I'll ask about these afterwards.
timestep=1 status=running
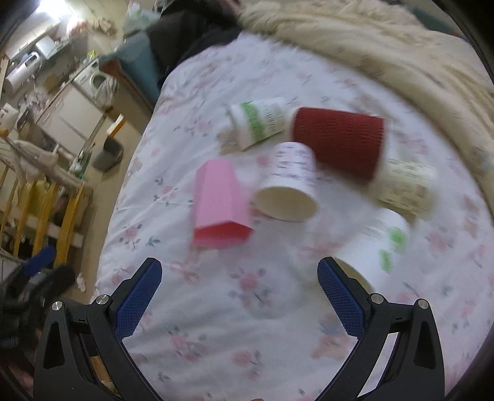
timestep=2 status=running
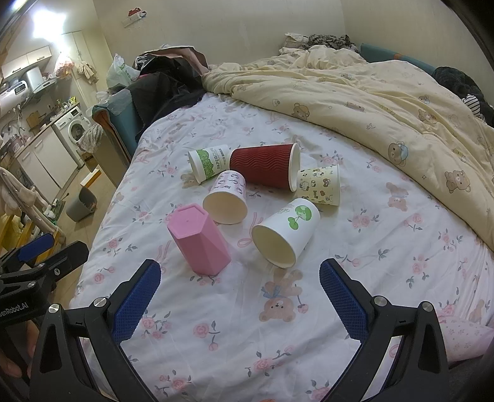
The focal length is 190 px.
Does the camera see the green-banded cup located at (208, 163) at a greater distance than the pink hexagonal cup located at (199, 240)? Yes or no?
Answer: Yes
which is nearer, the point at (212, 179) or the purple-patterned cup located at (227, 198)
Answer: The purple-patterned cup located at (227, 198)
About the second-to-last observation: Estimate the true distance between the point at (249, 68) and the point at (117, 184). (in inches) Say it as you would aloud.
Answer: Forty-seven inches
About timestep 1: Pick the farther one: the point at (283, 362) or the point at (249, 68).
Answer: The point at (249, 68)
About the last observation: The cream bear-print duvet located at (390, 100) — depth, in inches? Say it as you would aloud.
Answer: Seventeen inches
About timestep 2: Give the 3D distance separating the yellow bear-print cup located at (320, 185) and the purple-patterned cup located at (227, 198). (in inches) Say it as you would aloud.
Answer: Six inches
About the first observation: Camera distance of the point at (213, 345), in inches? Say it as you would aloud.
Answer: Seven inches
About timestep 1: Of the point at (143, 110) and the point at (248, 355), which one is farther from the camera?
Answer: The point at (143, 110)
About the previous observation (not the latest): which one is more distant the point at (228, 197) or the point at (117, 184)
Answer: The point at (117, 184)
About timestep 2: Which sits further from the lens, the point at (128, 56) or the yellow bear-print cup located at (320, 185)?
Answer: The point at (128, 56)
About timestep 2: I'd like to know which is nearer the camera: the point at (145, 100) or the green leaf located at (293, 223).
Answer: The green leaf located at (293, 223)
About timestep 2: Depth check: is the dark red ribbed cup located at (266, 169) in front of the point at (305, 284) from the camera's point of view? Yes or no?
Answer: No
